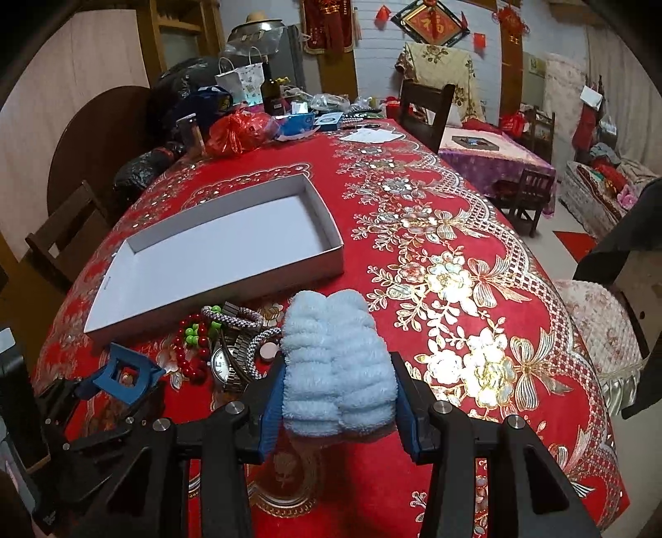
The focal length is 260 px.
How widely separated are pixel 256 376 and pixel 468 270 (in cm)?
22.6

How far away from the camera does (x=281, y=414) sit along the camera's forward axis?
0.294 ft

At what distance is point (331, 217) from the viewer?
26.5cm

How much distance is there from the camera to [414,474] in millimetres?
130

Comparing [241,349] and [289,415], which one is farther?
[241,349]

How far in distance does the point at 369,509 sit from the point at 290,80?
7.120 feet

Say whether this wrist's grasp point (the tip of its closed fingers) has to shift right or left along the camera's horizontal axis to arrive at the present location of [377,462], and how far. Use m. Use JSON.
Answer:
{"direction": "right", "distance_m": 0.028}

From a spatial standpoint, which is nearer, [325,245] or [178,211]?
[325,245]

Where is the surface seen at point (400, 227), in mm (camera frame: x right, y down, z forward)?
(83, -82, 300)

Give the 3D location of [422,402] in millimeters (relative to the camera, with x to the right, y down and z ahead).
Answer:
(30, 37, 77)

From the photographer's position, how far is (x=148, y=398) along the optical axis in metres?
0.152

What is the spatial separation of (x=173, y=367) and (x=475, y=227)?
0.383m

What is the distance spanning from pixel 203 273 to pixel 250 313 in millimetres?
110

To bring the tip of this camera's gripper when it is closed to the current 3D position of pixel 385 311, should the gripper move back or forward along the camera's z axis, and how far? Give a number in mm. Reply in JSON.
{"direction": "forward", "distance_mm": 91}

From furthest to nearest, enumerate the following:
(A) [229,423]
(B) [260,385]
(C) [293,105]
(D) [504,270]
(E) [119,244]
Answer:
(C) [293,105] > (E) [119,244] > (D) [504,270] > (B) [260,385] > (A) [229,423]

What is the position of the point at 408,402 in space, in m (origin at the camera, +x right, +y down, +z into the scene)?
(0.026, 0.037, 0.078)

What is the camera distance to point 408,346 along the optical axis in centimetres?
19.5

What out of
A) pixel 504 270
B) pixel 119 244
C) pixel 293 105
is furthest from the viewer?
pixel 293 105

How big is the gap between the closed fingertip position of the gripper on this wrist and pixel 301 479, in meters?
0.090

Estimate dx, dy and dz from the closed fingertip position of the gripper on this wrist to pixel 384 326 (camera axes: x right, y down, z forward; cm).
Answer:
(4.3, -0.9, 8.1)

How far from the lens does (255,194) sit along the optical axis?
0.368 meters

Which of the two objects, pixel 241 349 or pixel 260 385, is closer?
pixel 260 385

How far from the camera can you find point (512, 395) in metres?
0.151

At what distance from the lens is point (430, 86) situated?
0.561 meters

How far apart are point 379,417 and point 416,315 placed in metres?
0.141

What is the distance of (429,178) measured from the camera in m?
0.390

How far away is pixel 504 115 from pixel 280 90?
2998mm
